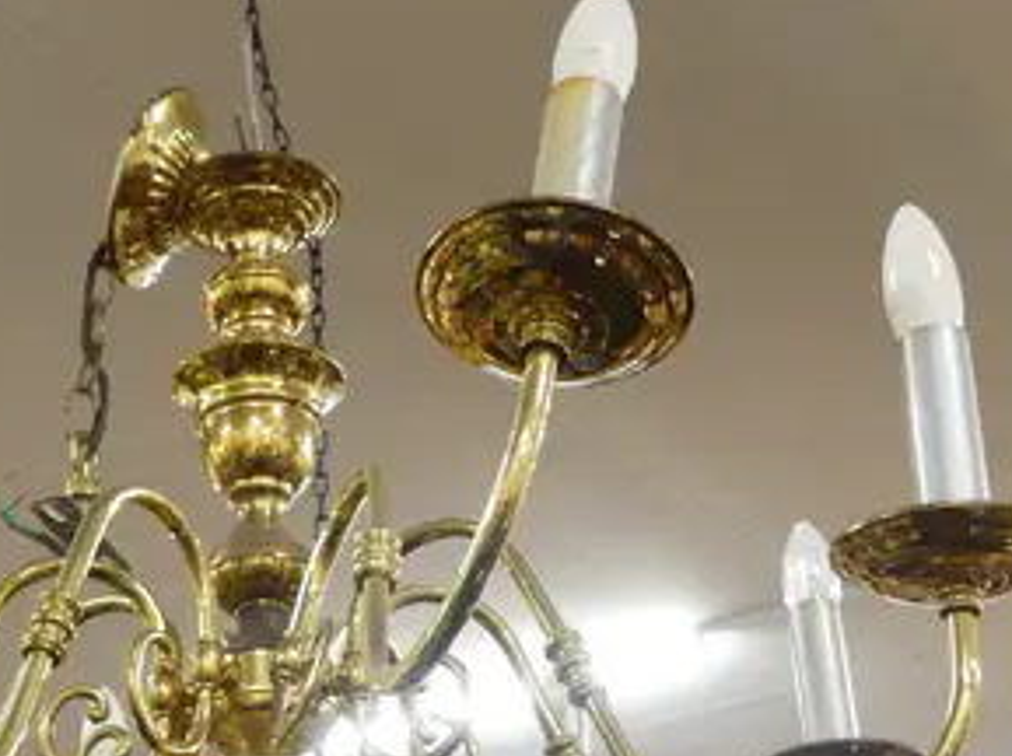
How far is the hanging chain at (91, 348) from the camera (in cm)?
125.9
